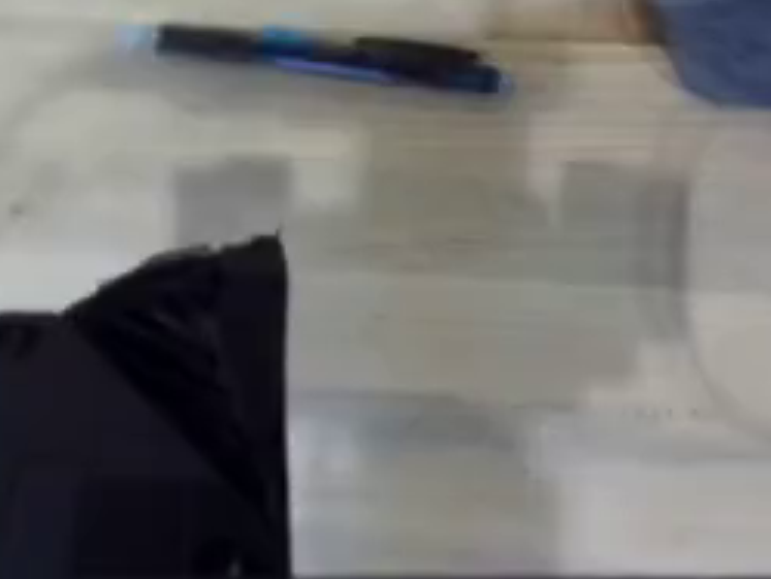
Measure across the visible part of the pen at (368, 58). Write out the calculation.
Physical size ≈ 14.3 cm
Opposite edges: (128, 32), (507, 74)
Size in the image = √((507 - 128)² + (74 - 32)²) = 381 px
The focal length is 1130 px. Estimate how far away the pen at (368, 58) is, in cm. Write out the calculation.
Depth = focal length · physical size / size in the image = 1130 · 14.3 / 381 = 42.4 cm
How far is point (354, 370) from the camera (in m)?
0.432
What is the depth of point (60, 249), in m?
0.432
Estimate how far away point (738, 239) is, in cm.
42.8
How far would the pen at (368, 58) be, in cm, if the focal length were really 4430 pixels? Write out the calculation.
Depth = focal length · physical size / size in the image = 4430 · 14.3 / 381 = 166.3 cm
